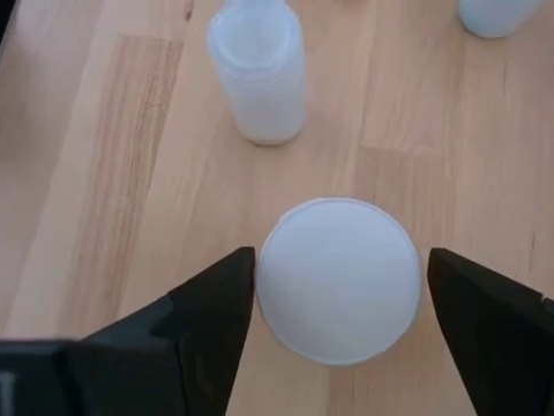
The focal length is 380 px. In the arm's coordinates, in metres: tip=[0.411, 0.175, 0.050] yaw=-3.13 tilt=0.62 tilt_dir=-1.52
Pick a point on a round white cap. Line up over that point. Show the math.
Round white cap: at (338, 272)
Going straight down, the gripper lands at: (346, 274)
Gap right in the picture ≈ -0.003 m
Gap up in the picture ≈ 0.000 m
Picture right, in the arm's axes = (cos(yaw), sin(yaw)) = (cos(-3.13), sin(-3.13)) = (-1.000, -0.012)
Picture up, in the arm's axes = (-sin(yaw), cos(yaw)) = (0.012, -1.000)
Move = gap right × picture right + gap up × picture up = -0.003 × (-1.000, -0.012) + 0.000 × (0.012, -1.000) = (0.003, 0.000) m
Target = tip + move = (0.411, 0.175) + (0.003, 0.000) = (0.414, 0.175) m
Length of the move = √(0.003² + 0.000²) = 0.003 m
Already lined up (within 0.02 m)? 0.003 < 0.02, so yes
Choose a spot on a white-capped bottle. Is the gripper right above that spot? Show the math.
White-capped bottle: at (256, 41)
Going straight down, the gripper lands at: (346, 274)
Gap right in the picture ≈ -0.027 m
Gap up in the picture ≈ 0.070 m
Picture right, in the arm's axes = (cos(yaw), sin(yaw)) = (cos(-3.13), sin(-3.13)) = (-1.000, -0.012)
Picture up, in the arm's axes = (-sin(yaw), cos(yaw)) = (0.012, -1.000)
Move = gap right × picture right + gap up × picture up = -0.027 × (-1.000, -0.012) + 0.070 × (0.012, -1.000) = (0.028, -0.070) m
Target = tip + move = (0.411, 0.175) + (0.028, -0.070) = (0.439, 0.105) m
Length of the move = √(0.028² + (-0.070)²) = 0.075 m
Lined up (within 0.02 m)? 0.075 ≥ 0.02, so no
